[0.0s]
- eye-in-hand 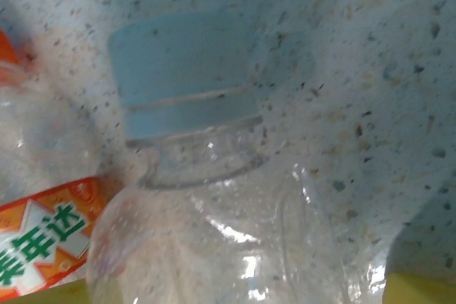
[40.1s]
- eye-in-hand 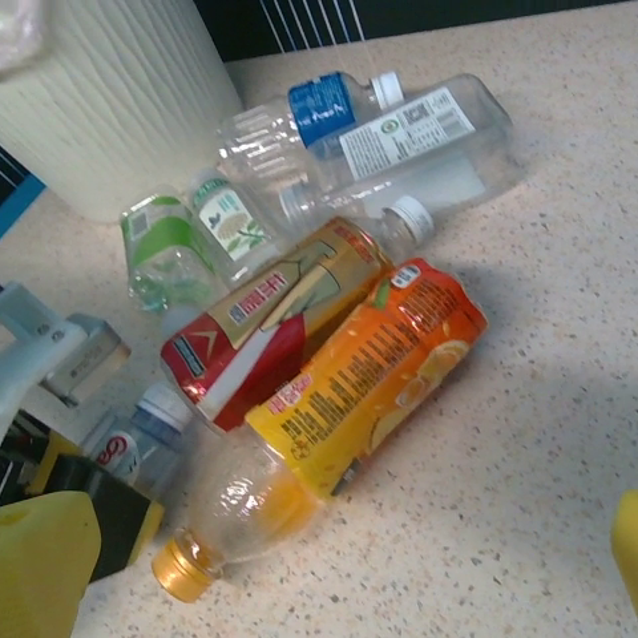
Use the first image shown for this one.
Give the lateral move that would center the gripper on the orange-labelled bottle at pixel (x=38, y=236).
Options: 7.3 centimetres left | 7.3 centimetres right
7.3 centimetres left
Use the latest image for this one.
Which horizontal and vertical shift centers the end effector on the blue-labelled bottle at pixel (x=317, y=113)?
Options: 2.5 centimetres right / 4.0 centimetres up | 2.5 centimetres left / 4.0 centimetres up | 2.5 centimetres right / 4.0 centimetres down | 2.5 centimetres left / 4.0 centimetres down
2.5 centimetres left / 4.0 centimetres up
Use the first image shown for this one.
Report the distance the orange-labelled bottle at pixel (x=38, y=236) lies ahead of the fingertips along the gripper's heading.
1.5 centimetres.
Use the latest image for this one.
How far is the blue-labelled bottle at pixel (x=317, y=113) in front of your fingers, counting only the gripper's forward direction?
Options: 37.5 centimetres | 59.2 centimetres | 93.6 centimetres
37.5 centimetres
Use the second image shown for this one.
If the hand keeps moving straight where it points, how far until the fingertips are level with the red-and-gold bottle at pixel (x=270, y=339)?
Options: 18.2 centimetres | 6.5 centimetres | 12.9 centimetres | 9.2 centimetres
18.2 centimetres
